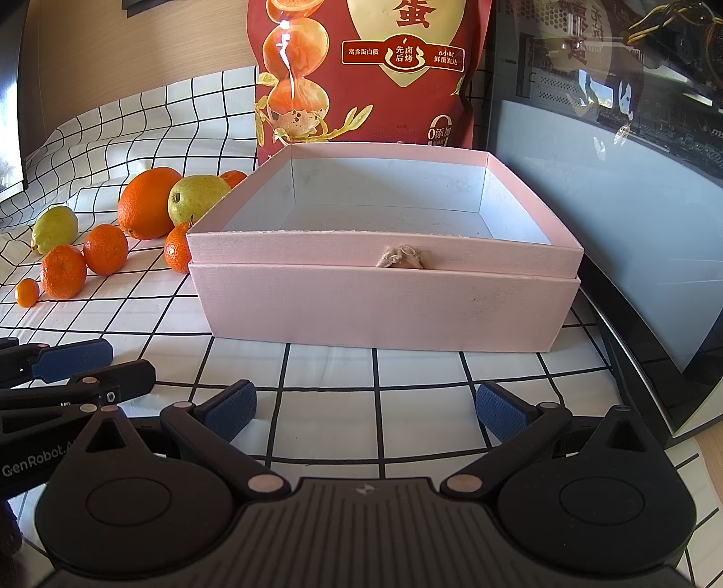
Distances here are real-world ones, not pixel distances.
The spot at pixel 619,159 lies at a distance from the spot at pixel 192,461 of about 9.3 in.
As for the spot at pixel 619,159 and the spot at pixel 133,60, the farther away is the spot at pixel 133,60.
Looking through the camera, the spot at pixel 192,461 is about 2.6 in away.
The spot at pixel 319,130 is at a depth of 12.2 in.
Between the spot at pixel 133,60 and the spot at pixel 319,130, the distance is 13.9 in.
